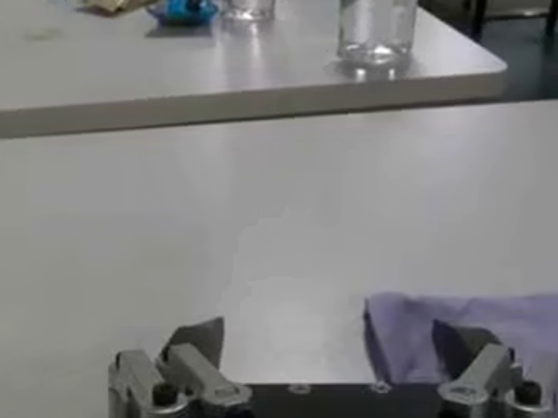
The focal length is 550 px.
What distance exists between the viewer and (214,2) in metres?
0.642

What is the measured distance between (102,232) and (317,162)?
13.6cm

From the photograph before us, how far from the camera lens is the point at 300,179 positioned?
0.331m

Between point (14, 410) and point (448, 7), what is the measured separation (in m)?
3.642

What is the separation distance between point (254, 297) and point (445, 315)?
3.34 inches

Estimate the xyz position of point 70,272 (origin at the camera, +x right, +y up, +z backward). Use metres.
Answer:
(-0.099, -0.030, -0.264)

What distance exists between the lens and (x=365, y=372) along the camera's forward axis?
23.1 cm

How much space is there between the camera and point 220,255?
0.273 m

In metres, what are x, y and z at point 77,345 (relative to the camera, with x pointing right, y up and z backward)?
(-0.082, -0.056, -0.227)

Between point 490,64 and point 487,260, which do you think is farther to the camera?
point 490,64

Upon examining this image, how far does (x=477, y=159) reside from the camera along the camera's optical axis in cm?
35.0

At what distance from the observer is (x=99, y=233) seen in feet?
0.944

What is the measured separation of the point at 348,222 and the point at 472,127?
149mm

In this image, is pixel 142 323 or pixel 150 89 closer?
pixel 142 323

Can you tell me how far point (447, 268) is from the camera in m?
0.264

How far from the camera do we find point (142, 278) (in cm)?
25.9

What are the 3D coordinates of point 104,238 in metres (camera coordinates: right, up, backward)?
(-0.089, -0.015, -0.284)

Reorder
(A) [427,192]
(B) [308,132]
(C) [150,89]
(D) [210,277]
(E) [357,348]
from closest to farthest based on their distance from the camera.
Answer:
(E) [357,348] < (D) [210,277] < (A) [427,192] < (B) [308,132] < (C) [150,89]

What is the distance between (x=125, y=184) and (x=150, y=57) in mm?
220

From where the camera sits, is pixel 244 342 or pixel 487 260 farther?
pixel 487 260

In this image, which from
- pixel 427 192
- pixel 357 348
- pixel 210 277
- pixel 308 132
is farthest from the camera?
pixel 308 132

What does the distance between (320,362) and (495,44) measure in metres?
3.063

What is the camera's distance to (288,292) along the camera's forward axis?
252 millimetres
